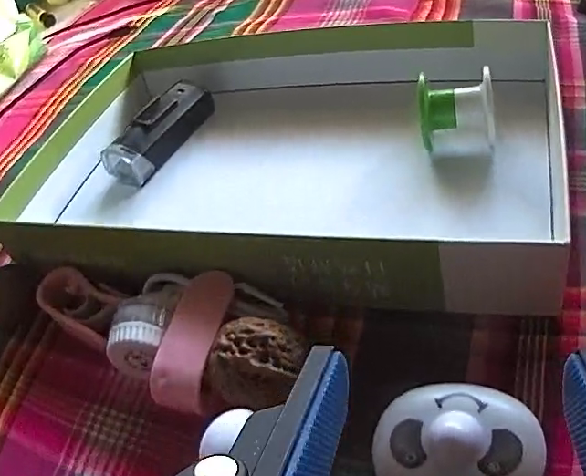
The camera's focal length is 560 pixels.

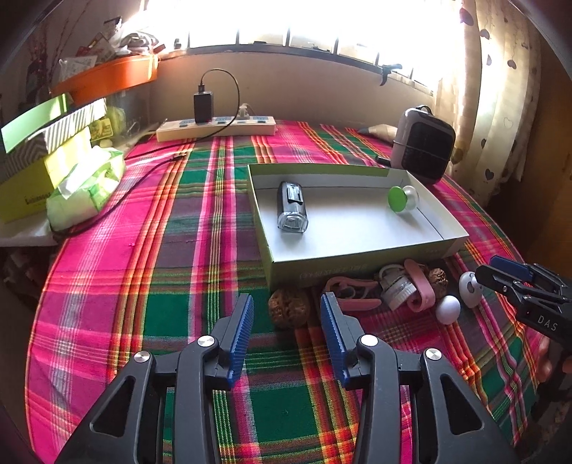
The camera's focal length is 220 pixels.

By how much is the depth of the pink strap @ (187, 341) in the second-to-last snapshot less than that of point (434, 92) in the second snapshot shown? 268 mm
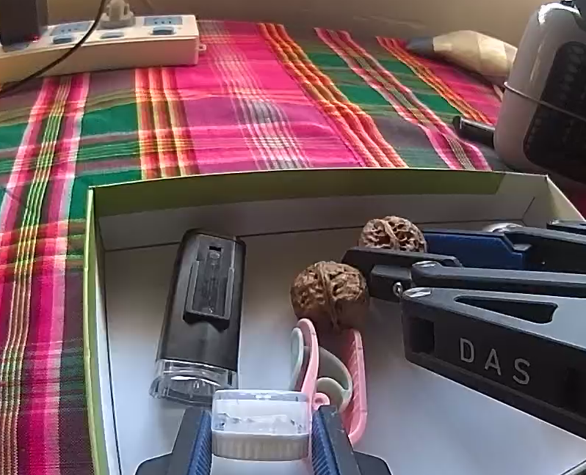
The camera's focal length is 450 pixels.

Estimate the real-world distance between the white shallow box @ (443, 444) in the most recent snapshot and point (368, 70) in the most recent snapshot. 350 mm
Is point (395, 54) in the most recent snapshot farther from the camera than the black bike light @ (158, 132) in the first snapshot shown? yes
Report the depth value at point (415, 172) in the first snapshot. 228 mm
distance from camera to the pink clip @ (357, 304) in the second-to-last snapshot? 152 mm
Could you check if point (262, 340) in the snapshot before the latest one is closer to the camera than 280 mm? yes
